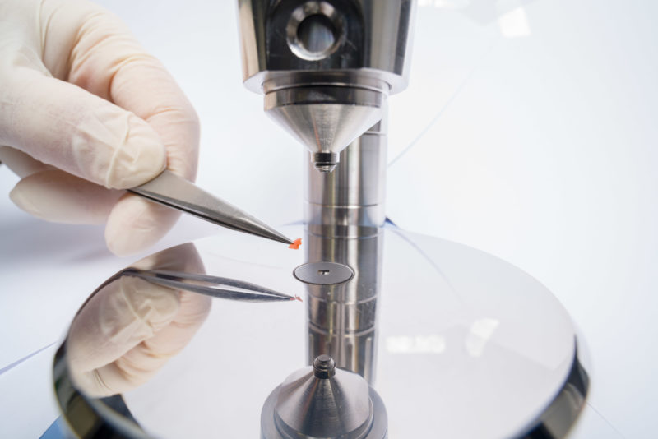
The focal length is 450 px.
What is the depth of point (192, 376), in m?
0.137
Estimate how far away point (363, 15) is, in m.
0.137
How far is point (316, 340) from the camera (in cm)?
15.8
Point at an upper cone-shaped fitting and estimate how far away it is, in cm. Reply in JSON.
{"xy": [325, 117], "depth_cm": 16.0}
